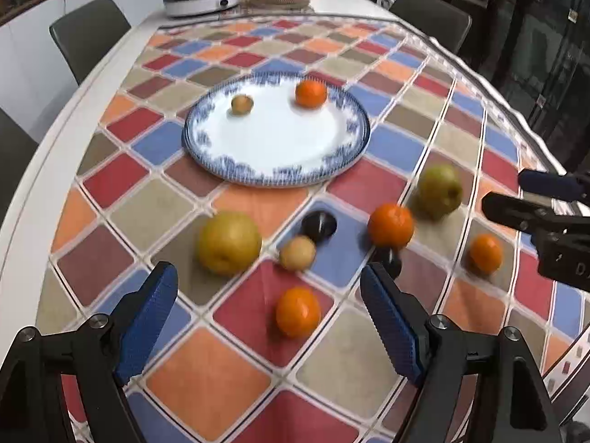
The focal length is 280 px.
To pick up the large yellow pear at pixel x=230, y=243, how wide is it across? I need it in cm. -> roughly 4.5 centimetres
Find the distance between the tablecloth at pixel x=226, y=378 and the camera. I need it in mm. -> roughly 162 millimetres
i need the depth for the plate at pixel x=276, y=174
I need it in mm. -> roughly 267 millimetres
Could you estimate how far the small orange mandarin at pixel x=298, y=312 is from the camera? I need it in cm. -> roughly 17.0 centimetres
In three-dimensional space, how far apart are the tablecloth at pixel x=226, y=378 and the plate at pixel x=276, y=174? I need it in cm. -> roughly 18.5 centimetres
